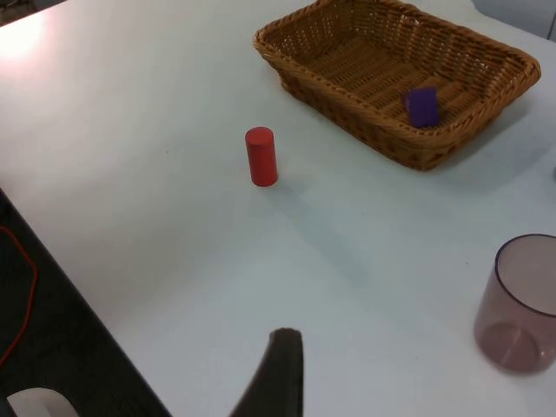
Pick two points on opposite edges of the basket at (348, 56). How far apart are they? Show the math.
Real size ≈ 29.8 cm
Edge pixels: (265, 26), (492, 120)
Apparent size = √((492 − 265)² + (120 − 26)²) = 246 px
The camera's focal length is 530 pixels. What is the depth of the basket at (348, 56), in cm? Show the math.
Depth = focal length × real size ÷ apparent size = 530 × 29.8 ÷ 246 = 64.2 cm
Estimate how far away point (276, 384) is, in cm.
9.0
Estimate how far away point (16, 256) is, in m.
1.476
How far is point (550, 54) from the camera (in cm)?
70.5
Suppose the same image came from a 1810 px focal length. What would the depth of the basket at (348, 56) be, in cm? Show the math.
Depth = focal length × real size ÷ apparent size = 1810 × 29.8 ÷ 246 = 219.3 cm
